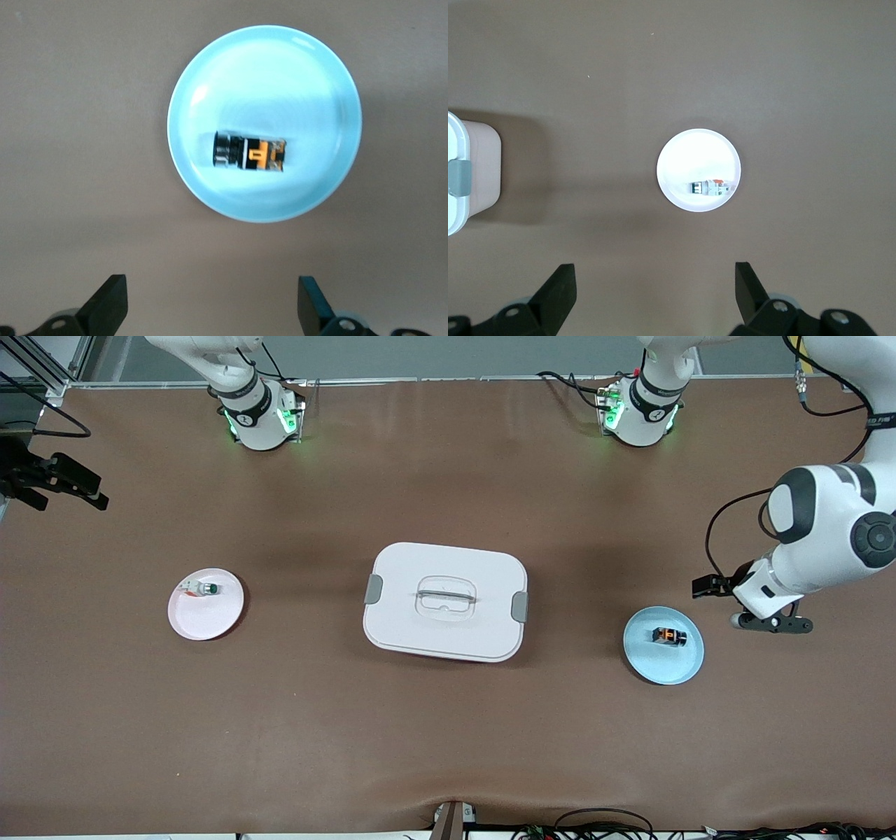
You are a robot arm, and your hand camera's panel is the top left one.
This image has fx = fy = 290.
Operator: My fingers vs the switch at (249, 151): how far apart, left to right?
Robot: right: 27mm
Operator: For pointing straight at the switch at (249, 151), is the needed shift up or down in the camera frame?
Robot: up
Operator: Tell me how much farther the gripper must advance to line up with the switch at (249, 151).
Robot: 106mm
